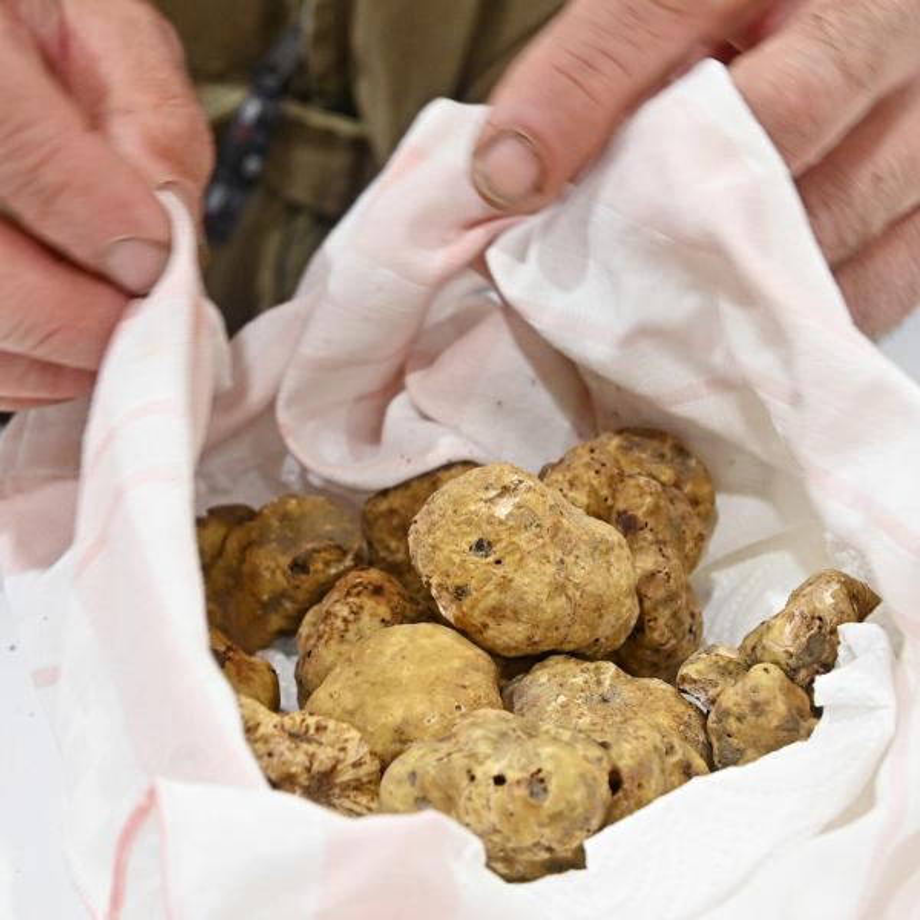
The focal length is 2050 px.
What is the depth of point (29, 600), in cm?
47.2
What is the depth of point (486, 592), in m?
0.440
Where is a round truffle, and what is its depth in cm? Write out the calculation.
Pixel: (523, 566)
Opposite edges: (420, 511), (632, 626)
Size in pixels = sqrt((632 - 420)**2 + (626 - 511)**2) = 241 px
Real size ~ 5.2 cm
Depth = focal length * real size / size in pixels = 2050 * 5.2 / 241 = 44.2 cm
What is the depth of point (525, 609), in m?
0.439
